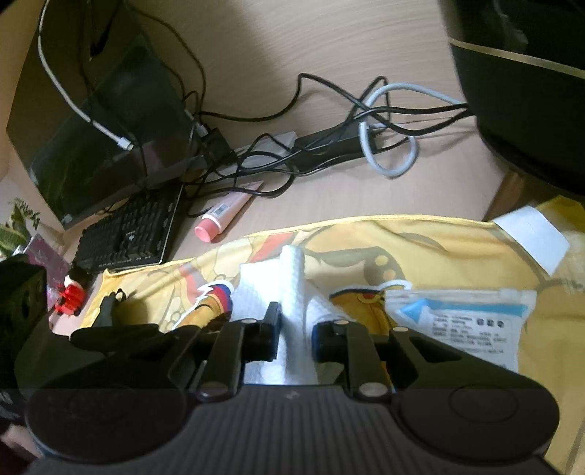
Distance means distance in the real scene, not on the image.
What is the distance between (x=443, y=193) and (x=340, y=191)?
0.392 ft

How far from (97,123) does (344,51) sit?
0.370 m

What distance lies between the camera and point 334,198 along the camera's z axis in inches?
12.11

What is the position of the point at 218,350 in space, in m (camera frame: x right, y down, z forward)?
(-0.022, 0.031, 0.074)

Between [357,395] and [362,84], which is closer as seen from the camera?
[357,395]

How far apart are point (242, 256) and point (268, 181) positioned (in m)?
0.140

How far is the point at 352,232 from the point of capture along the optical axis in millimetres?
251

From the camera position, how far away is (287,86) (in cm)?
36.0

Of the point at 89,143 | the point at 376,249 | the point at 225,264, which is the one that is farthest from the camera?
the point at 89,143

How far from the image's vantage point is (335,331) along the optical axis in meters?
0.097

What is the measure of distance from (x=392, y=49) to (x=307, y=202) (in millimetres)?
242

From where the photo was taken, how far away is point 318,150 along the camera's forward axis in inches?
13.48

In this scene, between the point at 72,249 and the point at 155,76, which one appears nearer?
the point at 155,76

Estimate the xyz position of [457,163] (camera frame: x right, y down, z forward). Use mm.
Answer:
(185, -93, 257)

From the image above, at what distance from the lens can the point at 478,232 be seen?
0.182 meters

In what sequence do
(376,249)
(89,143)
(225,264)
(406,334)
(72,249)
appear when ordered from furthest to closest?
(72,249) > (89,143) > (225,264) > (376,249) > (406,334)

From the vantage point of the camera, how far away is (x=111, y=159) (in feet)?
1.161

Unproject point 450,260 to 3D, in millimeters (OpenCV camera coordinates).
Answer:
(121, 11, 186)

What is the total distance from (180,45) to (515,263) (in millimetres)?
515

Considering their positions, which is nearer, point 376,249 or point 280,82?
point 376,249

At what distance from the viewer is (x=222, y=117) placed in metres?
0.419

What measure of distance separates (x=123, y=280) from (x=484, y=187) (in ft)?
1.714

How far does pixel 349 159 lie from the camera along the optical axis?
0.343 m
